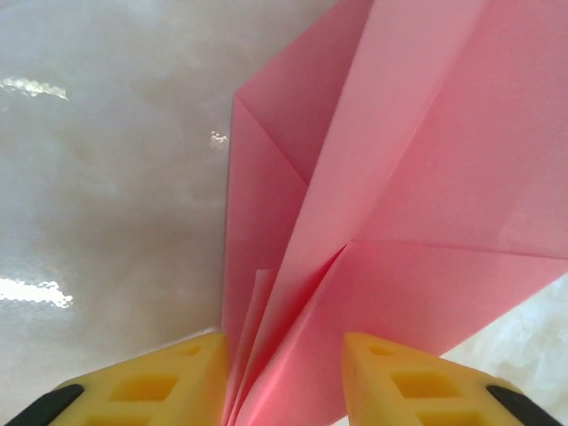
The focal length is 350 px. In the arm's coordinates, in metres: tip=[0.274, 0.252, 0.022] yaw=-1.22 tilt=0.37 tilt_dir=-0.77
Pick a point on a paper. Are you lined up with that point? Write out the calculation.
Paper: at (399, 138)
Spot straight below the gripper: (286, 348)
Offset right in the image ≈ 0.028 m
Offset up in the image ≈ 0.055 m
Image right, in the arm's axes = (cos(yaw), sin(yaw)) = (cos(-1.22), sin(-1.22)) = (0.344, -0.939)
Image up, in the arm's axes = (-sin(yaw), cos(yaw)) = (0.939, 0.344)
Move = offset right × image right + offset up × image up = 0.028 × (0.344, -0.939) + 0.055 × (0.939, 0.344) = (0.061, -0.007) m
New position = tip + move = (0.274, 0.252) + (0.061, -0.007) = (0.335, 0.245) m
Length of the move = √(0.061² + (-0.007)²) = 0.061 m
Lined up (within 0.02 m)? 0.061 ≥ 0.02, so no
